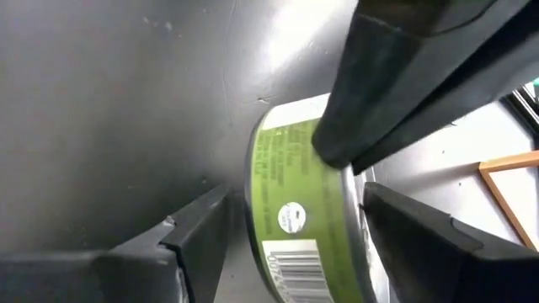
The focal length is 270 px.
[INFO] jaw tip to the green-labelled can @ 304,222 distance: 35 mm.
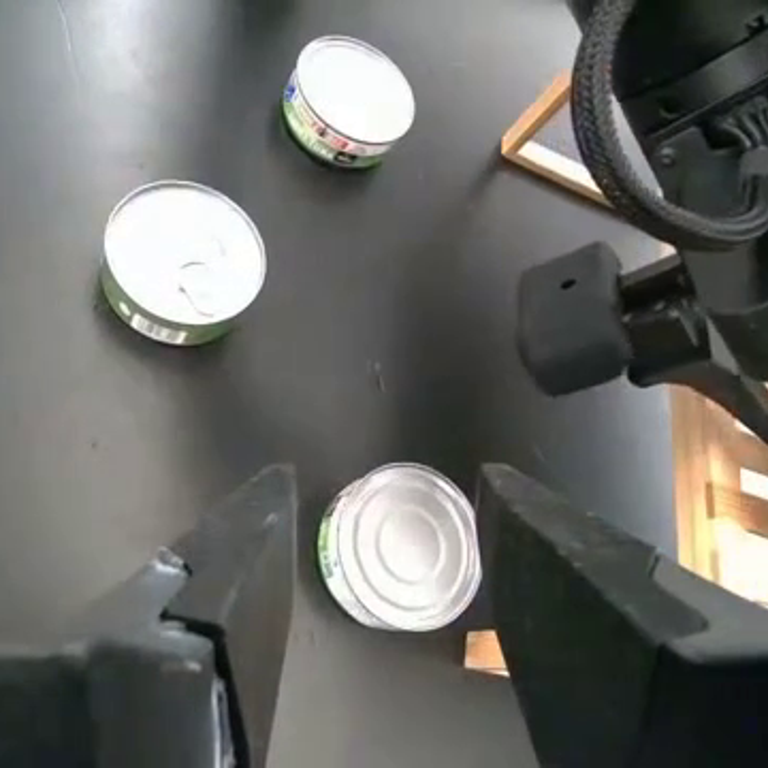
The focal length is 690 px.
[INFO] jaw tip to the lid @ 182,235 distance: 287 mm.
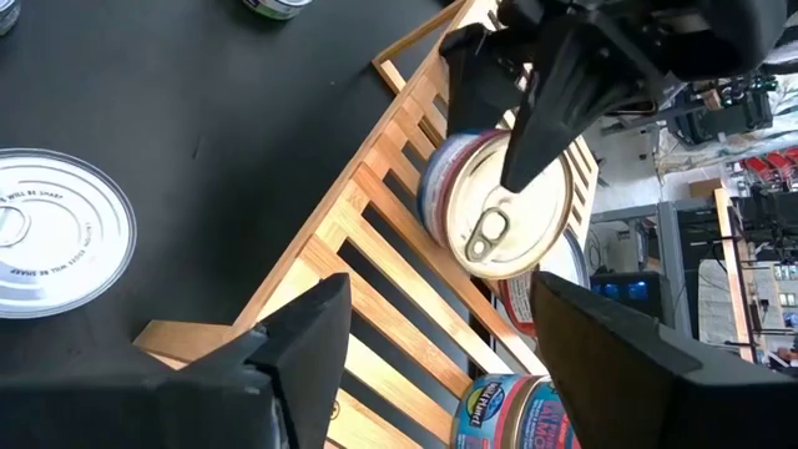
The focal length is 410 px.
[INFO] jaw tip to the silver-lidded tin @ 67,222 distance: 216 mm.
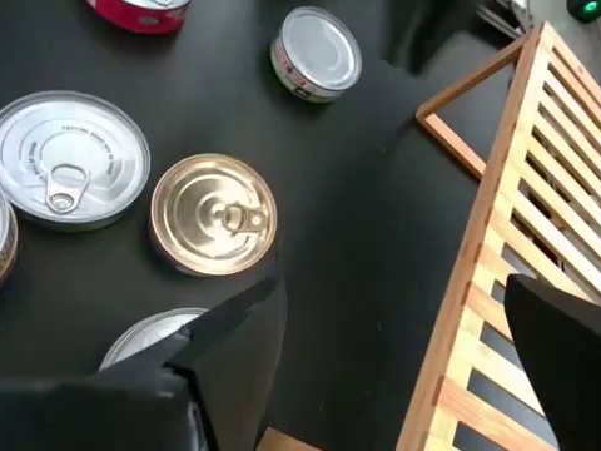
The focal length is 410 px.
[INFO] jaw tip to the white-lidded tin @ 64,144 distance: 248 mm.
